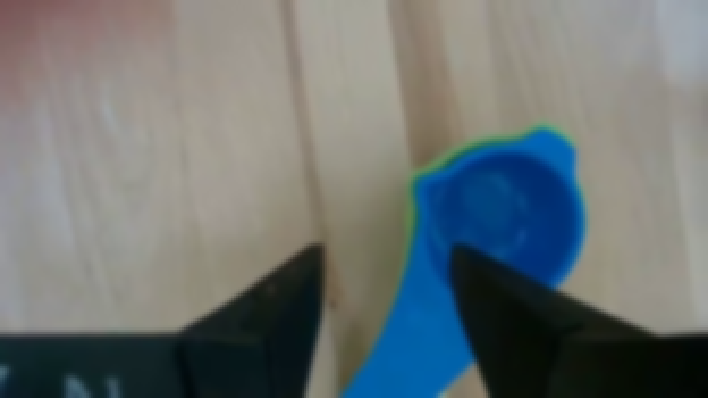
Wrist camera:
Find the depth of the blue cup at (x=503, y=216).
approx. 5.6 in
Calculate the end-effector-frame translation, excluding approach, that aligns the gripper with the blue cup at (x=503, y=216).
right: 1.9 in and up: 0.1 in
